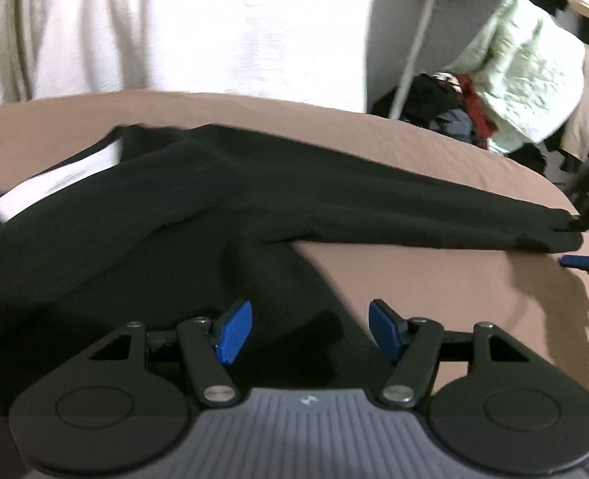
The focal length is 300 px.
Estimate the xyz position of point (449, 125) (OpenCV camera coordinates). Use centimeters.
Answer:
(45.5, -34.3, 77.4)

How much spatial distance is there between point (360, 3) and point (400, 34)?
0.595 ft

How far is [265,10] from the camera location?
541 millimetres

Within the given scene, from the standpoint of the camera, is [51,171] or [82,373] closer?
[82,373]

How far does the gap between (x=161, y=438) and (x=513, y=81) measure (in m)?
1.078

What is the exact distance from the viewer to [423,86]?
0.753 m

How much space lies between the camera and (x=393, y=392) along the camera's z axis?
0.202 ft

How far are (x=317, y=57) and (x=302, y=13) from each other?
0.377 ft

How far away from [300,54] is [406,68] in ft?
1.096

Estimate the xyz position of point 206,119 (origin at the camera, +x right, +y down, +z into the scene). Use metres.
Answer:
(-0.105, -0.144, 0.336)

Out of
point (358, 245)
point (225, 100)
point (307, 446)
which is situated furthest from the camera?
point (225, 100)

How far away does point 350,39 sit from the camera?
57.3cm

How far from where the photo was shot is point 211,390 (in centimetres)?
6.4

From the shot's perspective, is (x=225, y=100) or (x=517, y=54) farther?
(x=517, y=54)

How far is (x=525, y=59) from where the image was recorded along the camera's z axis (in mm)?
605

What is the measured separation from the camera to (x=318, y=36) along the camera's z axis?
1.896 ft

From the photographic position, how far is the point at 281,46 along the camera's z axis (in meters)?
0.594

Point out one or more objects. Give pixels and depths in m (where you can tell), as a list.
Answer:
- brown table [446,292]
- white neck label [58,182]: 0.235 m
- pale green garment [524,76]: 0.641 m
- black long-sleeved garment [148,235]: 0.205 m
